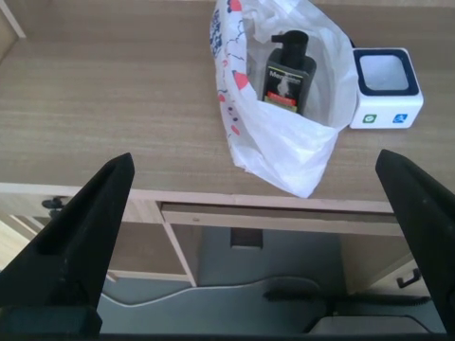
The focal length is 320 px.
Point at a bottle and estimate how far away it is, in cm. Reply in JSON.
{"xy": [291, 66], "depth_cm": 38.8}
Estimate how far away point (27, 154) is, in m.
0.441
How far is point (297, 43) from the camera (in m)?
0.366
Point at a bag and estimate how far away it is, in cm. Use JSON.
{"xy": [282, 141], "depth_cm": 33.3}
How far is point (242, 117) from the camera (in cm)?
36.3
